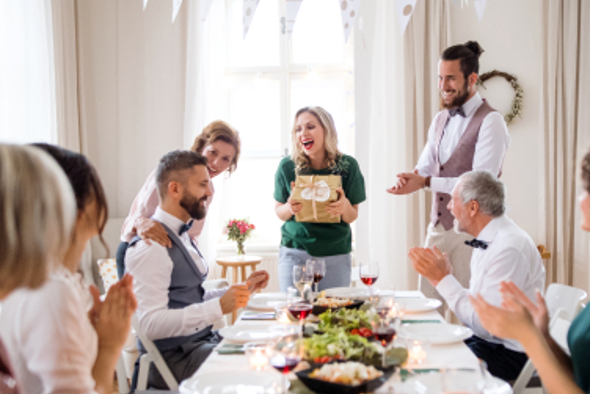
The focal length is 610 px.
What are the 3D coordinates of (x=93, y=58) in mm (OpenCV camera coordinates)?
(-1599, -1097, 5134)

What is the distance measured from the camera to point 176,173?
2.59 m

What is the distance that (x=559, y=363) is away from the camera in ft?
5.03

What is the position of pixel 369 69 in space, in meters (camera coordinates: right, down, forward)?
(0.60, -1.00, 4.86)

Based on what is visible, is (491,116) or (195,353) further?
(491,116)

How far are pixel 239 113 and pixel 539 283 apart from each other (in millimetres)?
3548

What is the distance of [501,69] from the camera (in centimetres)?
475

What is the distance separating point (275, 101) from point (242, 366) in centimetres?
387

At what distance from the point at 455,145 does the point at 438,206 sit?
371 millimetres

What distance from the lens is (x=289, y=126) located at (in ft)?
17.6

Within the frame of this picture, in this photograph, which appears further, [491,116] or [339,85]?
[339,85]

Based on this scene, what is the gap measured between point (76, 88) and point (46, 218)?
4343 millimetres

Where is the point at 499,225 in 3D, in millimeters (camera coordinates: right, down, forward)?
(857, 117, 2485)

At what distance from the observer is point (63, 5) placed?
495 centimetres

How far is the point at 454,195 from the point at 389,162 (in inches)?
87.0

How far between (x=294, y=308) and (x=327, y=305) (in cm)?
50

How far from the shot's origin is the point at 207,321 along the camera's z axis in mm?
2431

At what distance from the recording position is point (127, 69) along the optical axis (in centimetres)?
511

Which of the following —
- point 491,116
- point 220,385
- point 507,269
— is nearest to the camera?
point 220,385

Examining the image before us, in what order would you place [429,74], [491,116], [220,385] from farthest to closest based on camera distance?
[429,74], [491,116], [220,385]

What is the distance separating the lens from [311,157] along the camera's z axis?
3.52 m

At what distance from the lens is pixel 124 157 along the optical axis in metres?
5.10

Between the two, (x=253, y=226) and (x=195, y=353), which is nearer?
(x=195, y=353)
